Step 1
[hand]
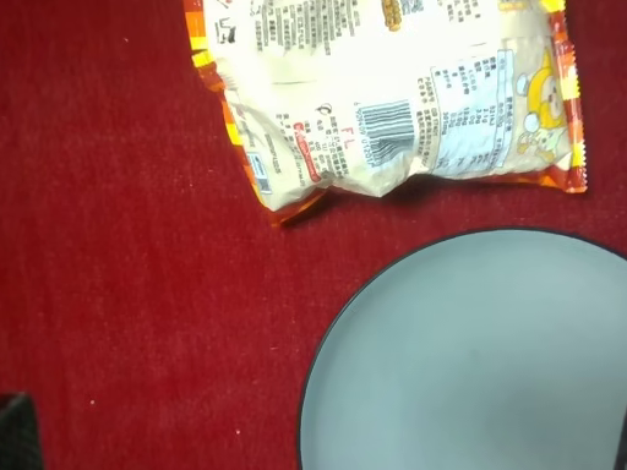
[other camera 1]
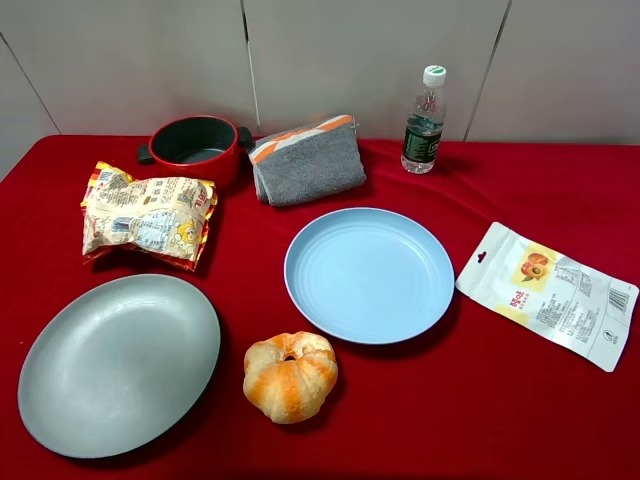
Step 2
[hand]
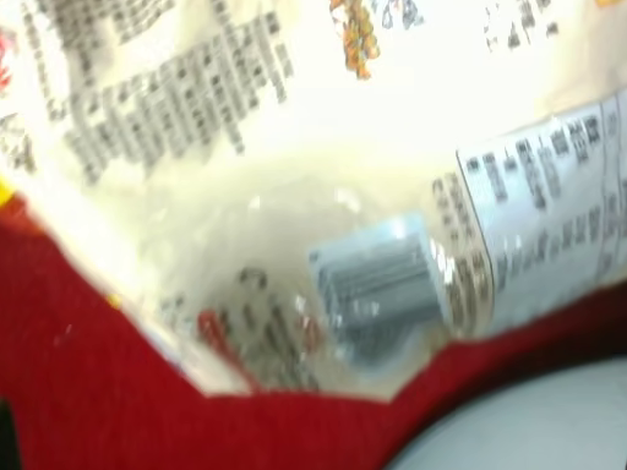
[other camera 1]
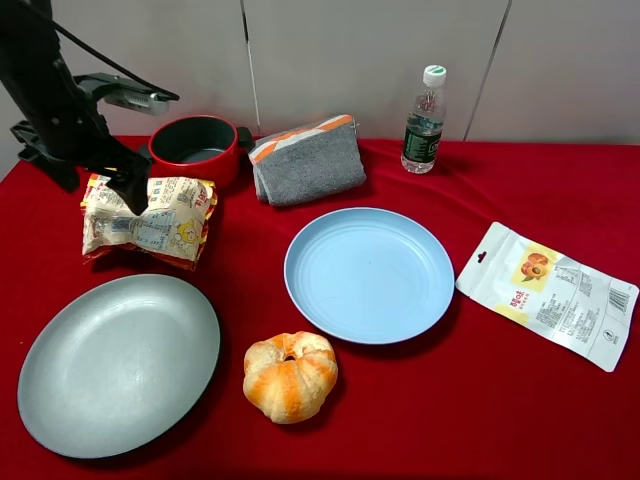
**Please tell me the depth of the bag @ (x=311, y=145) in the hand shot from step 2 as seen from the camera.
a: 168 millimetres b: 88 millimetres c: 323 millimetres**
a: 168 millimetres

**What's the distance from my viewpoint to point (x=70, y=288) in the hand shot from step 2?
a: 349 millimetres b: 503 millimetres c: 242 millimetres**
c: 242 millimetres

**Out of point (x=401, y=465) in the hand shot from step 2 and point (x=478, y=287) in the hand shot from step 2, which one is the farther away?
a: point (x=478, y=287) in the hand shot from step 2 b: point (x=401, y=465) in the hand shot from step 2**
b: point (x=401, y=465) in the hand shot from step 2

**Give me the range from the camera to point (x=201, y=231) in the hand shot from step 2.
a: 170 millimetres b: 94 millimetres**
a: 170 millimetres

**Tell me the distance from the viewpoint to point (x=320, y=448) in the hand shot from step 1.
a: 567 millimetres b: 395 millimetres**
b: 395 millimetres

